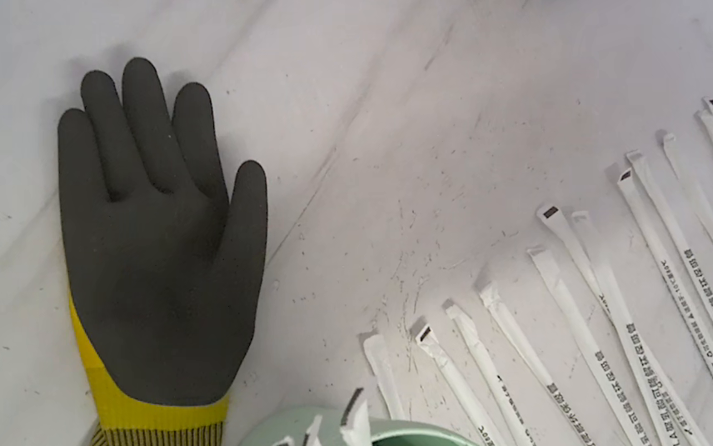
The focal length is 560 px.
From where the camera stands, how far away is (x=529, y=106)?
44.0 cm

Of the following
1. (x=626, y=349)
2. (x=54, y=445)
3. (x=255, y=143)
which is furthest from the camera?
(x=626, y=349)

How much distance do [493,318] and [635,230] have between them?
14.2 cm

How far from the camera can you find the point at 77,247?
0.297 metres

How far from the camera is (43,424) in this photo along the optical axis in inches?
11.35

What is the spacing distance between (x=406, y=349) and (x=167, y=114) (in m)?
0.203

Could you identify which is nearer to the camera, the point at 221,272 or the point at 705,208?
the point at 221,272

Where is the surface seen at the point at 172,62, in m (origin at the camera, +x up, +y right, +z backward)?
(0.096, -0.120, -0.359)

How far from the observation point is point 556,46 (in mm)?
463

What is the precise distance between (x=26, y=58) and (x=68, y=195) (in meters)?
0.092

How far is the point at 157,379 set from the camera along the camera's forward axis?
294mm

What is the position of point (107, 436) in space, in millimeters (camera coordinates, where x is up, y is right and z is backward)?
(-108, -135, -289)

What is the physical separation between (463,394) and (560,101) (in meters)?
0.227

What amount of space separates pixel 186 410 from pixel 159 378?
2.3 centimetres

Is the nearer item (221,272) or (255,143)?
(221,272)

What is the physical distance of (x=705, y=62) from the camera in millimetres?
510

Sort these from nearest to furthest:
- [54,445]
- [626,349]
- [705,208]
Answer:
1. [54,445]
2. [626,349]
3. [705,208]

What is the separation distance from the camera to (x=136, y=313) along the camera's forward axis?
0.299 m

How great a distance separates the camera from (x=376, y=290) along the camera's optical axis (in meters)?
0.366

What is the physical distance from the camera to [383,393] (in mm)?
347

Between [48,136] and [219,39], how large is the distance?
0.122 meters

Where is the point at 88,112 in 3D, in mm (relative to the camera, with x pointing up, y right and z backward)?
(59, -156, -317)
